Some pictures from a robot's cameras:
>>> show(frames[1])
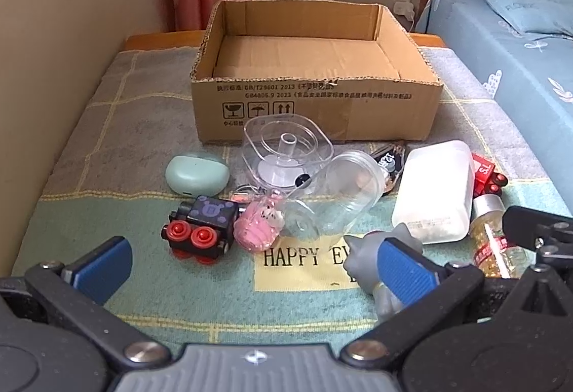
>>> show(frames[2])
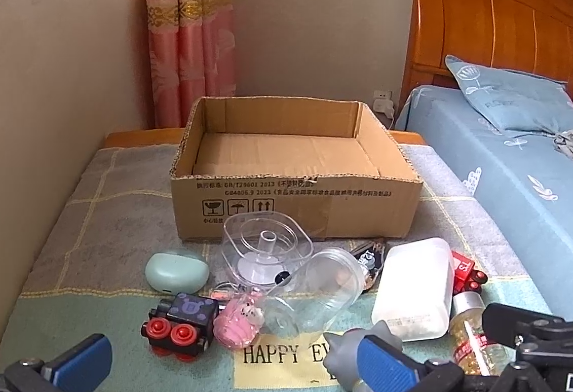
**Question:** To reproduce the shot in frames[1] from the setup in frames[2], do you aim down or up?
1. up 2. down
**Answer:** 2

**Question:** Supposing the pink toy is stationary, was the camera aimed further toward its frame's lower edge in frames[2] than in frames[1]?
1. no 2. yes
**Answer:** 1

